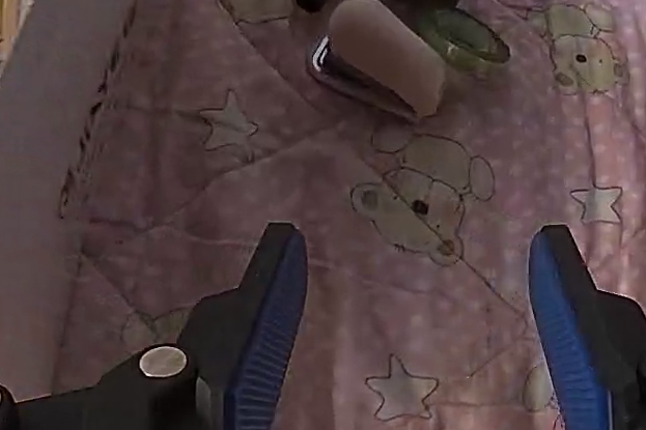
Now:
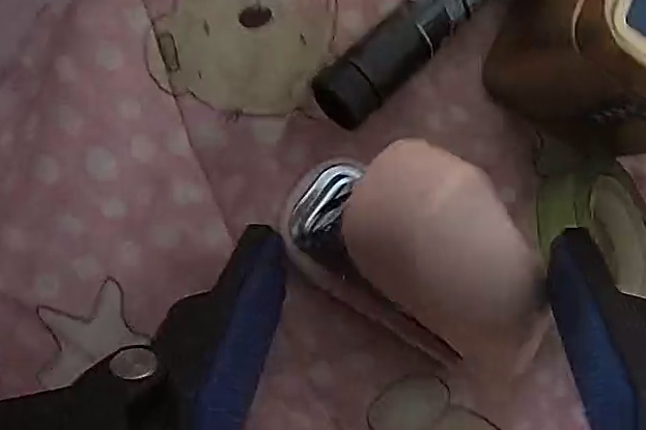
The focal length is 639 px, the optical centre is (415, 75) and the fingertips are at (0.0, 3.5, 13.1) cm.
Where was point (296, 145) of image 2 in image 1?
[297, 28]
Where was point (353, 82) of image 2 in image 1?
out of view
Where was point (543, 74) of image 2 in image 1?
out of view
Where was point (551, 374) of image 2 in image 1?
[466, 108]
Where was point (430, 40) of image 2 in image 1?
out of view
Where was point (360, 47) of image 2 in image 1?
out of view
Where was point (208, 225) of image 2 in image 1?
[268, 68]
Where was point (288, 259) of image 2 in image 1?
[310, 76]
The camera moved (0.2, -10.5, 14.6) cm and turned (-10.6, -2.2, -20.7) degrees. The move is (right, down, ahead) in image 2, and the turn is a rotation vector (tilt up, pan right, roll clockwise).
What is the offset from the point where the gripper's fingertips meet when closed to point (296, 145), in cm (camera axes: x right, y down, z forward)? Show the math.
In image 1: (297, 28)
Lens distortion: small
Without the rotation = (297, 28) rotated by (10.6, 2.2, 20.7) degrees = (364, -127)
Shift in y = -127 - 145 = -272 px
Pixels from centre = -127 - 75 = -202 px
Depth = (focal length * move down - pixels from centre * move ahead) / shift = (639 * (-10.5) - (-202) * 14.6) / (-272) = (-6709.5 - (-2949.2)) / (-272) = -3760.3 / (-272) = 13.8 cm
Right of the camera = (x - centre x) * depth / focal length = (296 - 415) * 13.8 / 639 = -2.6 cm
Down from the camera = (y - centre y) * depth / focal length = (145 - 75) * 13.8 / 639 = 1.5 cm
From the fingertips = (right, down, depth) - fingertips = (-2.6, 1.5, 13.8) - (0.0, 3.5, 13.1) = (-2.6, -2.0, 0.7) cm
Between the fingers? maybe
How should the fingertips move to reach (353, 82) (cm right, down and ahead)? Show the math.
In image 1: out of view, so can't triangulate
Depth by eye ≈ 12.9 cm
Right of the camera = (x - centre x) * depth / focal length = (353 - 415) * 12.9 / 639 = -1.3 cm
Down from the camera = (y - centre y) * depth / focal length = (82 - 75) * 12.9 / 639 = 0.1 cm
From the fingertips = (right, down, depth) - fingertips = (-1.3, 0.1, 12.9) - (0.0, 3.5, 13.1) = (-1.3, -3.4, -0.2) cm
Between the fingers? no
